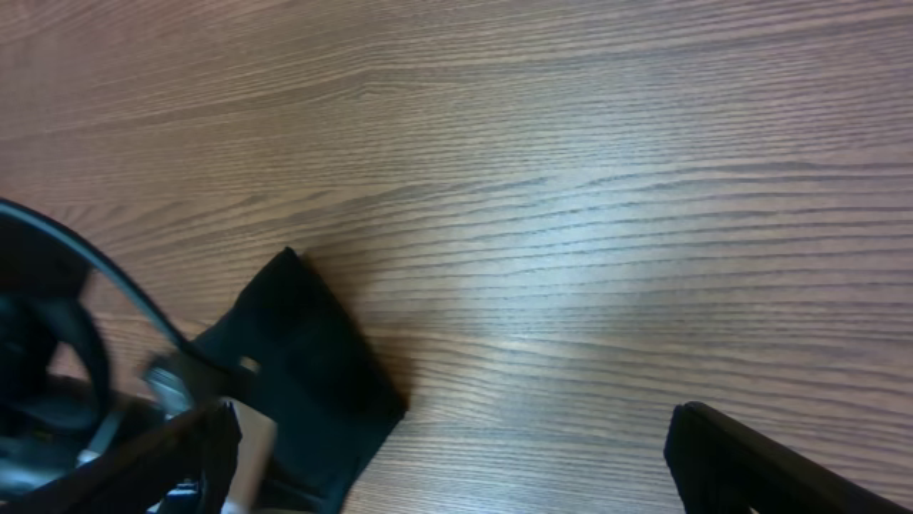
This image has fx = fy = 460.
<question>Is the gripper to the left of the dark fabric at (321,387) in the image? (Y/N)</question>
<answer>N.</answer>
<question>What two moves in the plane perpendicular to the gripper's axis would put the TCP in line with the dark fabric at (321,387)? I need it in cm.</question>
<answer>10.9 cm left; 18.6 cm down.</answer>
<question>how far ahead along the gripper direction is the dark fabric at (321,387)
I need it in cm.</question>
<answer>22.8 cm.</answer>
